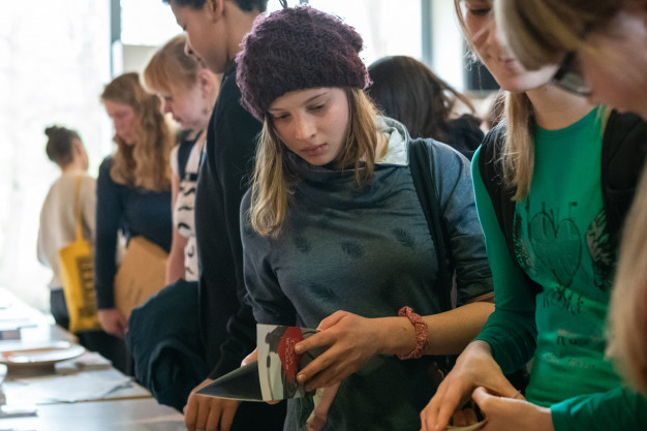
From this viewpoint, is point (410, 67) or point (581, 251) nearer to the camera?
point (581, 251)

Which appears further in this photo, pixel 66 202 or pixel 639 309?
pixel 66 202

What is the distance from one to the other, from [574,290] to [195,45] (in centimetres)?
134

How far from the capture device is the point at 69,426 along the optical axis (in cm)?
191

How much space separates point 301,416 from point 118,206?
2256 mm

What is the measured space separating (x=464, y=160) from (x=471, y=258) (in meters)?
0.19

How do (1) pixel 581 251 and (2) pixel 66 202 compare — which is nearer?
(1) pixel 581 251

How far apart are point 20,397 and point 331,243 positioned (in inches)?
42.0

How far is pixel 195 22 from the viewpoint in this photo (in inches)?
85.2

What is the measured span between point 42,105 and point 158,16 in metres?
1.07

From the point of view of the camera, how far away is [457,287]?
1.60 m

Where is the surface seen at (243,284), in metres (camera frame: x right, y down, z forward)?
(-0.17, 0.14, 1.89)

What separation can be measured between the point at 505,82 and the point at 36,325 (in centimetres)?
293

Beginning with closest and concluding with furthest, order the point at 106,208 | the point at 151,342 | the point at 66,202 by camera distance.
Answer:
the point at 151,342 < the point at 106,208 < the point at 66,202

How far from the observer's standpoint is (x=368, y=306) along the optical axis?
154cm

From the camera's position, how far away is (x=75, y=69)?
250 inches

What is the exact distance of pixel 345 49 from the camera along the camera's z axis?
1.61m

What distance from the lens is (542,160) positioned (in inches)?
45.5

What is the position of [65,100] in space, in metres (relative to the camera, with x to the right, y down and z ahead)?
(-1.80, -0.80, 6.32)

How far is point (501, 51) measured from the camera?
1.05 meters

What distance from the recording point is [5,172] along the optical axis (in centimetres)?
622

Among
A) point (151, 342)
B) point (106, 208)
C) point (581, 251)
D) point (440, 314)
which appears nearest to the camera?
point (581, 251)

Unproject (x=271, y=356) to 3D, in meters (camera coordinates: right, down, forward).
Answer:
(-0.08, 0.21, 1.35)
